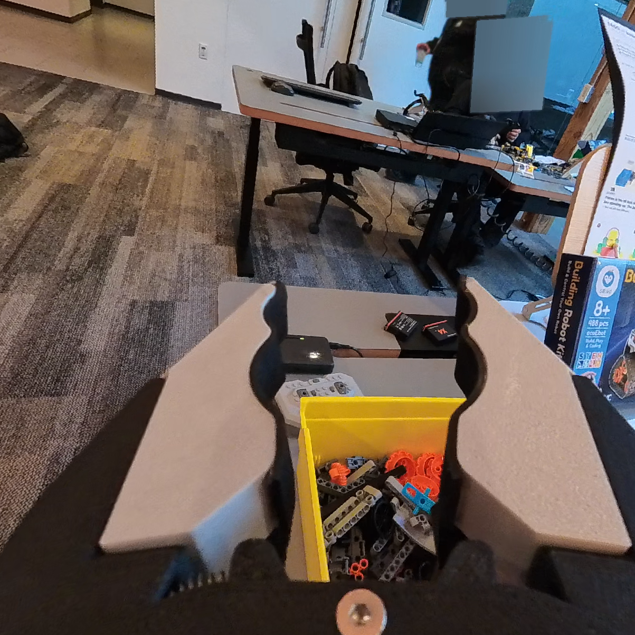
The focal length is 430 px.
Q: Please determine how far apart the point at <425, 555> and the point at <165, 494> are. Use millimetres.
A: 389 millimetres
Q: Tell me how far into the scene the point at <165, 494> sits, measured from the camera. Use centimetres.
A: 7.2 centimetres
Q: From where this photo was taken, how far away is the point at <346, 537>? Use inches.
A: 15.3 inches
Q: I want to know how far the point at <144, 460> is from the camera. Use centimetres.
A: 7.8 centimetres
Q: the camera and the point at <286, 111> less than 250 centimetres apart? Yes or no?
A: yes
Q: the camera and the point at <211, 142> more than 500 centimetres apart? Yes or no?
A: no
